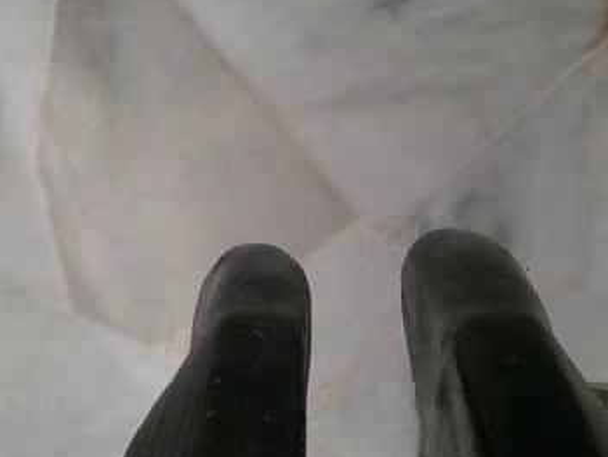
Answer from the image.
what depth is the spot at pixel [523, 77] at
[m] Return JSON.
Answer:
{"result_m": 0.653}
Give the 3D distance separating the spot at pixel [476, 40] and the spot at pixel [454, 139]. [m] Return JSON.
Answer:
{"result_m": 0.094}
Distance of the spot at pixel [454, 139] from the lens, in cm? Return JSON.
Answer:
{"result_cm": 65.2}
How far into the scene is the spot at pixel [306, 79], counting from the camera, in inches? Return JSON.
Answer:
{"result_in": 26.0}
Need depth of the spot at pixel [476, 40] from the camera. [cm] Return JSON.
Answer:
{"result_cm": 65.6}
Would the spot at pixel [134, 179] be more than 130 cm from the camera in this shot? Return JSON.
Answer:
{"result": false}
